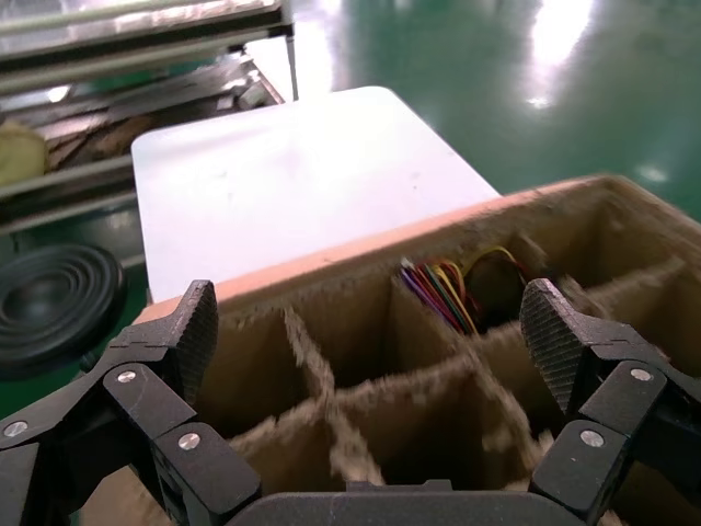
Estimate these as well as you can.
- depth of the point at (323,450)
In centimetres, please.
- 25.1 cm
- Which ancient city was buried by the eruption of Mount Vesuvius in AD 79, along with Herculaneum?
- Pompeii
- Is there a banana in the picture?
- No, there is no banana in view.
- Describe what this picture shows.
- A black two-fingered gripper is held over a worn brown box split into compartments, with a white surface and a shiny green floor beyond it.
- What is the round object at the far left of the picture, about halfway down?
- A black disc with circular ridges
